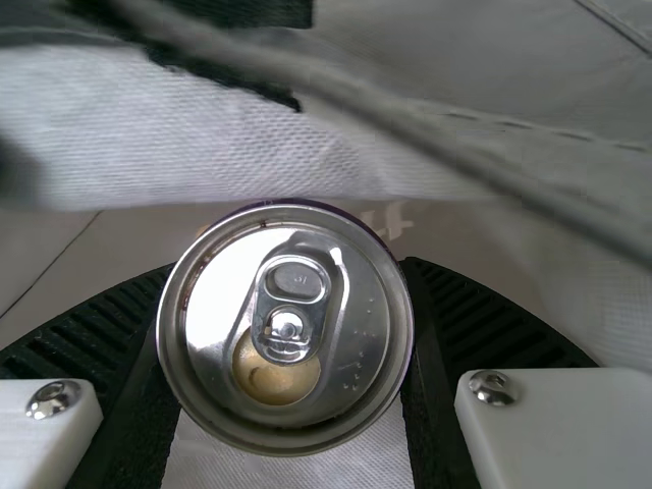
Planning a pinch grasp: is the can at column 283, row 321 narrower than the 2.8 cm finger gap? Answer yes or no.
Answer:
no
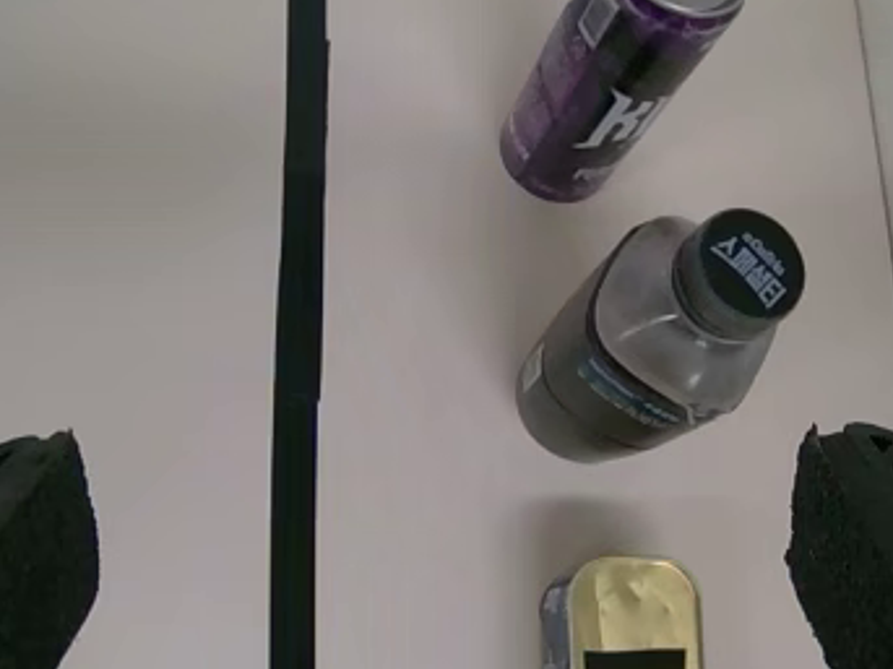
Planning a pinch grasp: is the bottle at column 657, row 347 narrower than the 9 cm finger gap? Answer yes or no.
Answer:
yes
